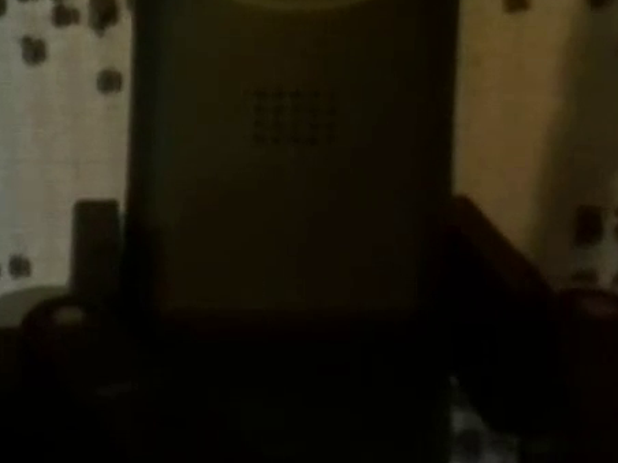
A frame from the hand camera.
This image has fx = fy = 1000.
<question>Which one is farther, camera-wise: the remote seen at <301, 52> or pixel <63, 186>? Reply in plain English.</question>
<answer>Pixel <63, 186> is further.</answer>
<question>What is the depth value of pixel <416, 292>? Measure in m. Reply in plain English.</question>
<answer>The depth is 0.151 m.</answer>
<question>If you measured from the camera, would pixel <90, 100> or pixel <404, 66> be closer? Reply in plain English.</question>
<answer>I'd say pixel <404, 66>.</answer>
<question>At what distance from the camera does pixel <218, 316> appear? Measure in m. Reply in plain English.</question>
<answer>I'd say 0.147 m.</answer>
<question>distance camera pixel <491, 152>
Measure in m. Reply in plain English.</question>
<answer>Close to 0.173 m.</answer>
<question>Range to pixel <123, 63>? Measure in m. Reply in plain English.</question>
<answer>0.163 m, roughly.</answer>
